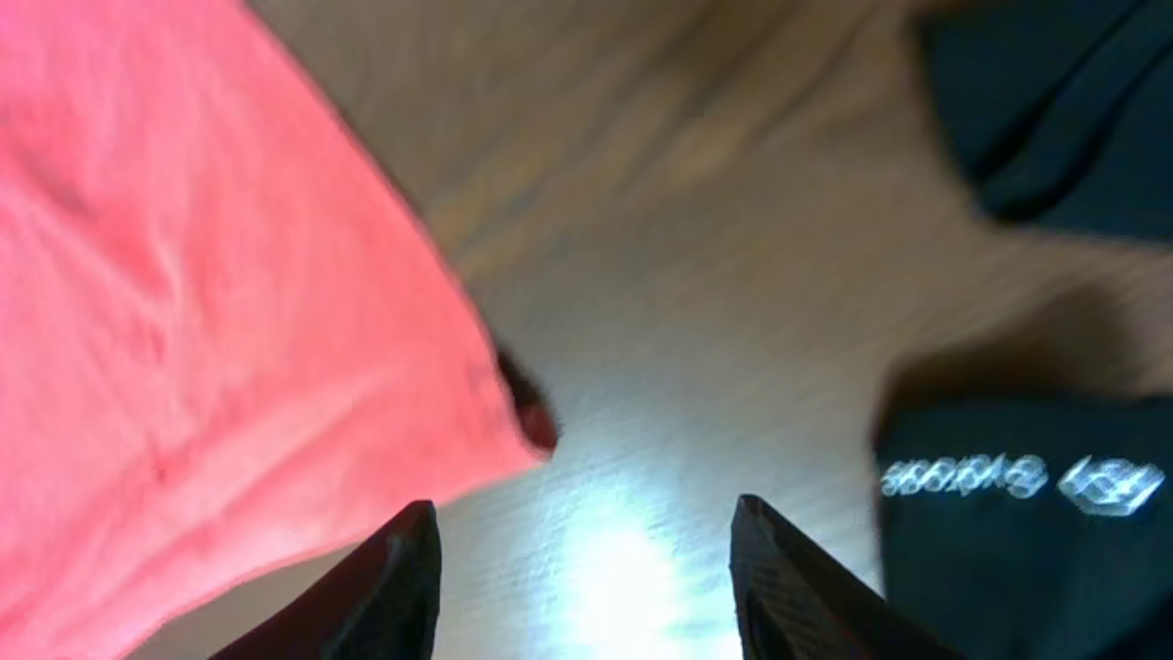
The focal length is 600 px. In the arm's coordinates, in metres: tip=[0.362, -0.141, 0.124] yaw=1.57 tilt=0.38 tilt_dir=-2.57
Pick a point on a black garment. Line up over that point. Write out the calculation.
Black garment: at (1049, 70)
Going straight down, the gripper lands at: (658, 382)
Offset right in the picture: about 0.117 m
Offset up in the picture: about 0.103 m
Picture right, in the arm's axes = (cos(yaw), sin(yaw)) = (cos(1.57), sin(1.57)) = (0.001, 1.000)
Picture up, in the arm's axes = (-sin(yaw), cos(yaw)) = (-1.000, 0.001)
Move = offset right * picture right + offset up * picture up = 0.117 * (0.001, 1.000) + 0.103 * (-1.000, 0.001) = (-0.103, 0.117) m
Goal = tip + move = (0.362, -0.141) + (-0.103, 0.117) = (0.259, -0.024) m
Length of the move = sqrt((-0.103)^2 + 0.117^2) = 0.156 m
Lined up before moving (within 0.02 m)? 0.156 >= 0.02, so no
